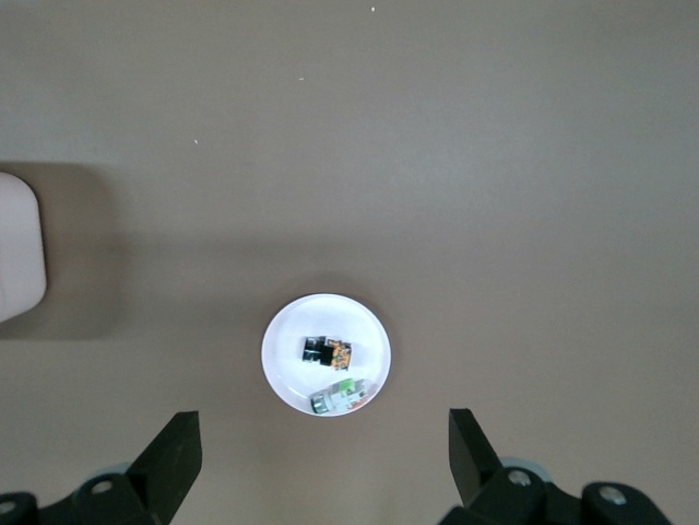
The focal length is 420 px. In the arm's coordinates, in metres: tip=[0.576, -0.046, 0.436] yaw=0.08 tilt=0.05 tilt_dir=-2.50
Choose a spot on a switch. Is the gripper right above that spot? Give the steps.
Switch: pixel (329, 352)
Where the gripper would land: (355, 261)
Error right in the picture ~ -0.037 m
Error up in the picture ~ -0.127 m
Picture right, in the arm's axes = (cos(yaw), sin(yaw)) = (cos(0.08), sin(0.08)) = (0.997, 0.080)
Picture up, in the arm's axes = (-sin(yaw), cos(yaw)) = (-0.080, 0.997)
Move = error right * picture right + error up * picture up = -0.037 * (0.997, 0.080) + (-0.127) * (-0.080, 0.997) = (-0.027, -0.130) m
New position = tip + move = (0.576, -0.046) + (-0.027, -0.130) = (0.549, -0.176) m
Length of the move = sqrt((-0.027)**2 + (-0.130)**2) = 0.133 m
Lined up (within 0.02 m)? 0.133 >= 0.02, so no
